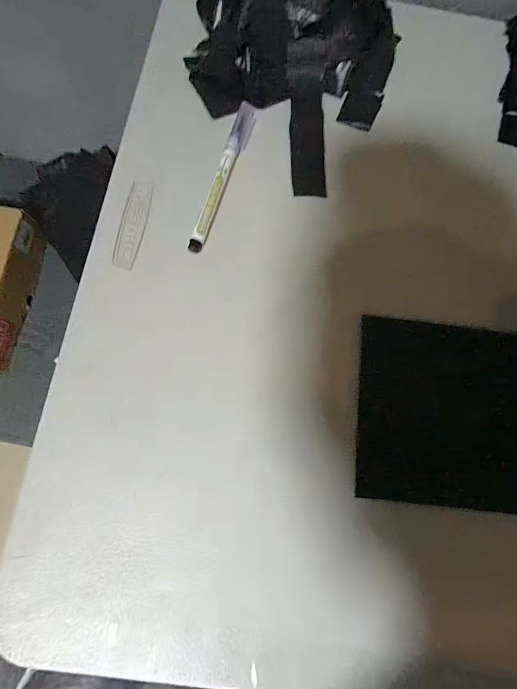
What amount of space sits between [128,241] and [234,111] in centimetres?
15.1

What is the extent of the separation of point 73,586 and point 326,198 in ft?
1.102

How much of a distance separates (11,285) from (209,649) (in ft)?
1.904

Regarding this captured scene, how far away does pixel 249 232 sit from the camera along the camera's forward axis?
26.9 cm

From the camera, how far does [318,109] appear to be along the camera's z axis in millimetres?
293

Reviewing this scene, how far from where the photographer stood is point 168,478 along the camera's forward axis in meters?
0.238

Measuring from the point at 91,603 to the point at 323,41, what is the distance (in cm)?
45.4

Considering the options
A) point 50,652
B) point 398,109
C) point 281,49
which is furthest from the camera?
point 398,109

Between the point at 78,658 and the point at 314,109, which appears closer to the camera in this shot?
the point at 78,658

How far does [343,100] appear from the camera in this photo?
0.297 metres

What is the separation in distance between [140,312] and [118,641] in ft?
0.688

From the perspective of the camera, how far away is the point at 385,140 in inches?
11.48

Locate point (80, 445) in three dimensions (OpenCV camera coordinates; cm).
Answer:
(-12.3, 7.0, 22.6)

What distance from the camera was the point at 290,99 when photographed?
0.286 m

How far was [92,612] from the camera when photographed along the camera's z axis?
0.201 m

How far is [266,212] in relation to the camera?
0.271m

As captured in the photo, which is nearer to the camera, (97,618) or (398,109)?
(97,618)

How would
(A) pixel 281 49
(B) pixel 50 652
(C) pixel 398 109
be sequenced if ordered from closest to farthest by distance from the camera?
(B) pixel 50 652 → (A) pixel 281 49 → (C) pixel 398 109

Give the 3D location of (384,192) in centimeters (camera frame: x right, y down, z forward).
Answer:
(11.0, -13.2, 28.5)

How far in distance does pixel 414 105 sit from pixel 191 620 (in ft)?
1.486

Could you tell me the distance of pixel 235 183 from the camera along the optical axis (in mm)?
271

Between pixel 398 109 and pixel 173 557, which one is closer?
pixel 173 557

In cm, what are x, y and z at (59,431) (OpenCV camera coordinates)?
(-13.6, 5.9, 22.3)
